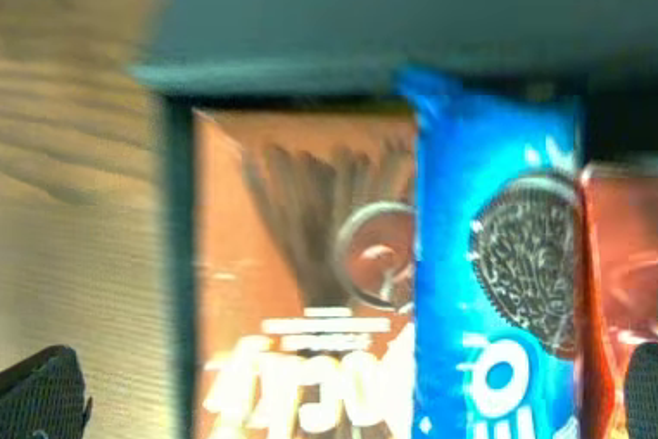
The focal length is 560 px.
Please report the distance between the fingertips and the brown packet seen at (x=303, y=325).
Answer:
7.5cm
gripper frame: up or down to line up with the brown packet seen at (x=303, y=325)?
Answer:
down
